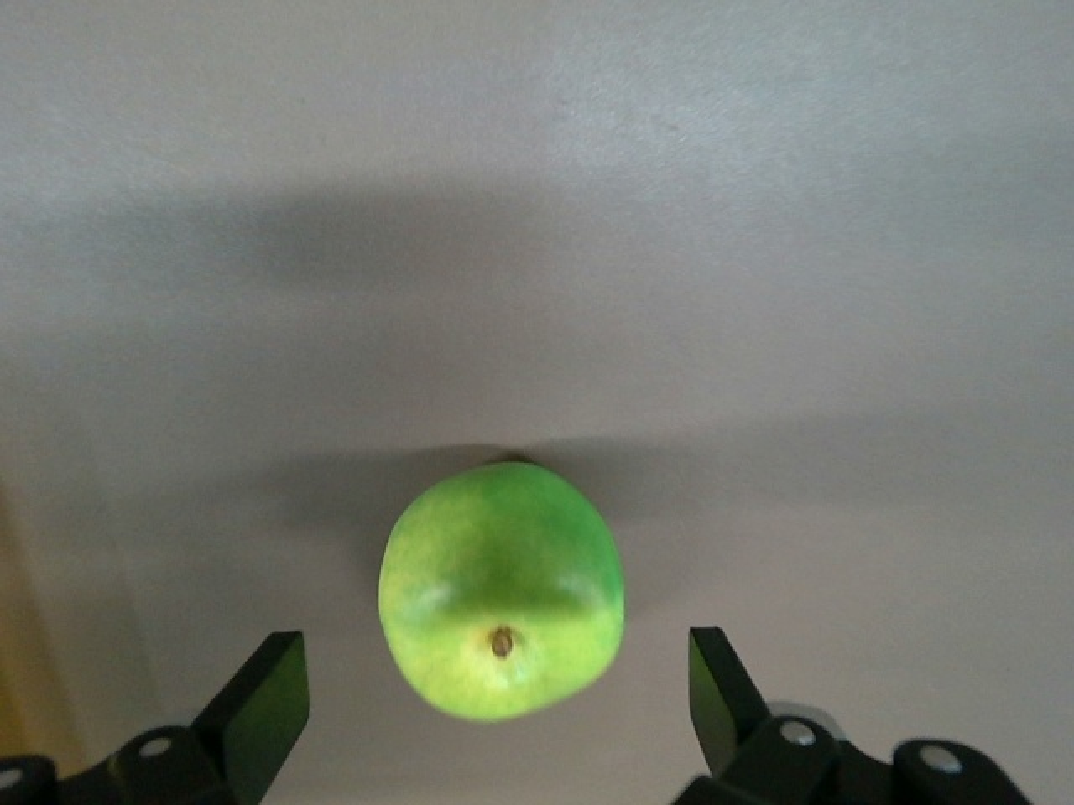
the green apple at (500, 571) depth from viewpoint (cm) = 18.6
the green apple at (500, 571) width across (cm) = 7.5
